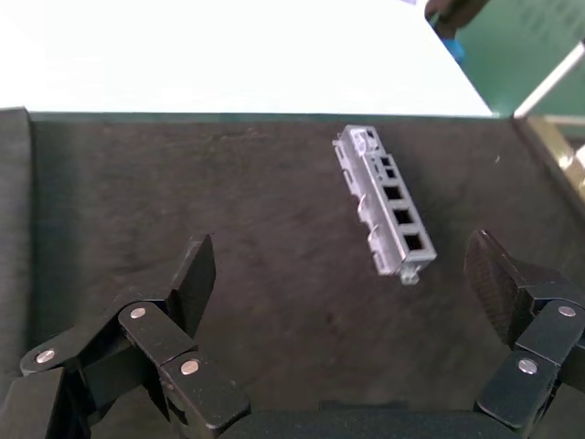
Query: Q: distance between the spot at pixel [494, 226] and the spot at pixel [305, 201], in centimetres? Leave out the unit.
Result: 17
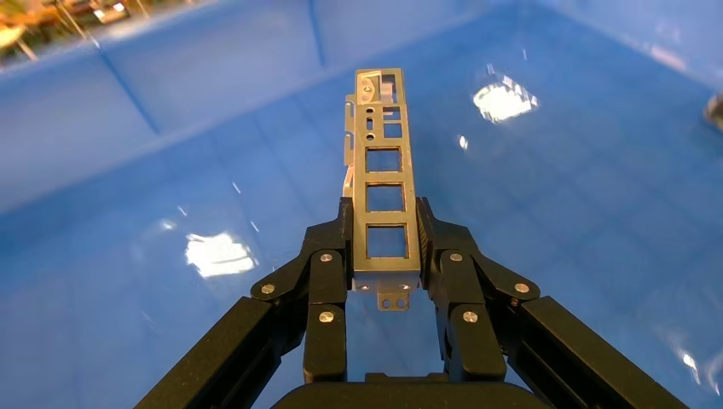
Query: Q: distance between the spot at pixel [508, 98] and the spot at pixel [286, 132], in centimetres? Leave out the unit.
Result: 18
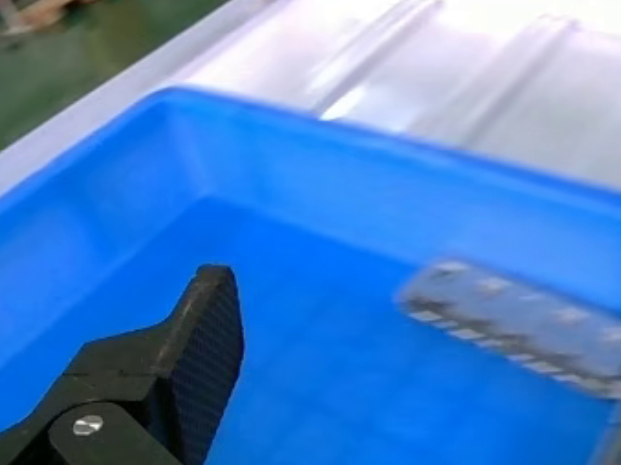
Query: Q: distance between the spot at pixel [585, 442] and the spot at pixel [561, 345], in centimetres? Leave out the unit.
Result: 5
